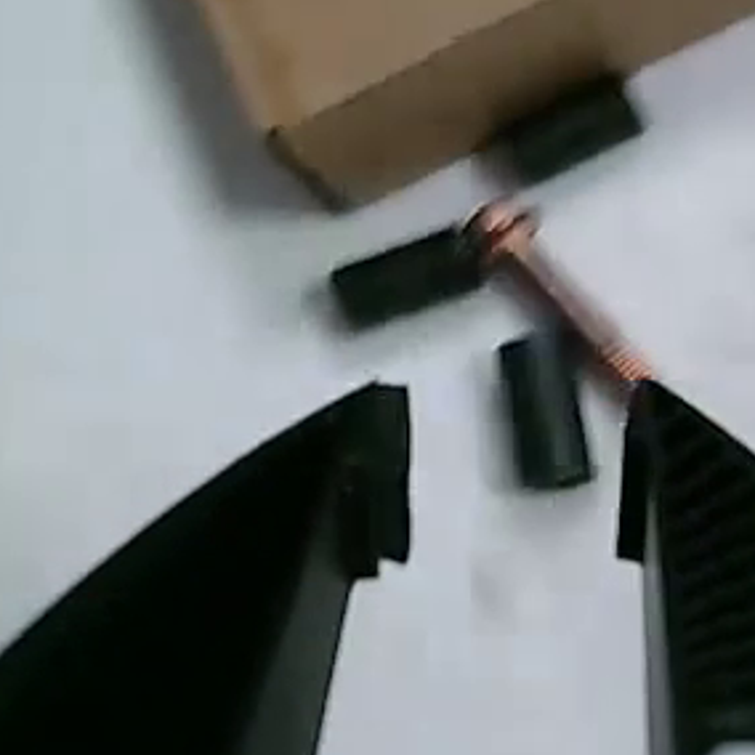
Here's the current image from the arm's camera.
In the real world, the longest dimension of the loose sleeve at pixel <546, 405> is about 36 millimetres.
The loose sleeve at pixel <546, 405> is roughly 17 millimetres across.
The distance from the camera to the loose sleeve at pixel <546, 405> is 265 millimetres.
